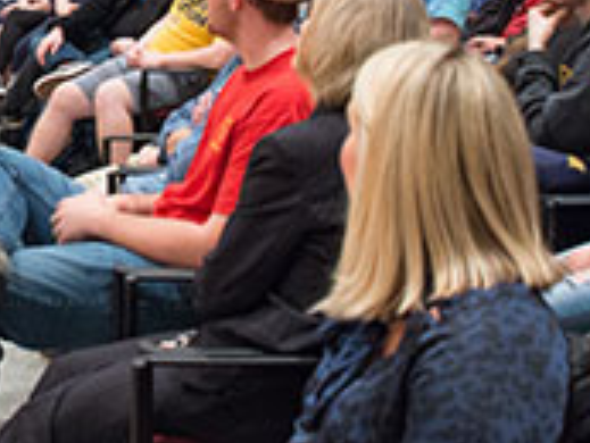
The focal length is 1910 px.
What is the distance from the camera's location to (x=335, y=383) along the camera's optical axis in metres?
2.40

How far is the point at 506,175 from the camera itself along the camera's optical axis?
7.67ft

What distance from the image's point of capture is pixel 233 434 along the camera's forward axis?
9.90ft

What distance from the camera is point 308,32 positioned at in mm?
3370

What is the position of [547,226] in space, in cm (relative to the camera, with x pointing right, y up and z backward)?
(53, -1, -411)

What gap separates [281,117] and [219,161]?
0.60ft

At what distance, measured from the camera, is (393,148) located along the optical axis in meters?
2.32

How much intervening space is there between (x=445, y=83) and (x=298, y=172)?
715 millimetres

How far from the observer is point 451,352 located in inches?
87.3

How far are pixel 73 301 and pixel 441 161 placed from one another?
4.82 ft

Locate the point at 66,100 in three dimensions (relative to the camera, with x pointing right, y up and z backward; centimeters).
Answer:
(-82, 43, -679)

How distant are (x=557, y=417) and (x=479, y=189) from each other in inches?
11.7

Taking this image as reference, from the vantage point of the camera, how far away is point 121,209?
401 cm

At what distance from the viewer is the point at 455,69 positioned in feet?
7.62

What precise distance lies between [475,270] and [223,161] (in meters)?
1.48

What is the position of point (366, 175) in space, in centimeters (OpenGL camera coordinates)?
(9, 6, -235)

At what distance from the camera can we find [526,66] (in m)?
5.53
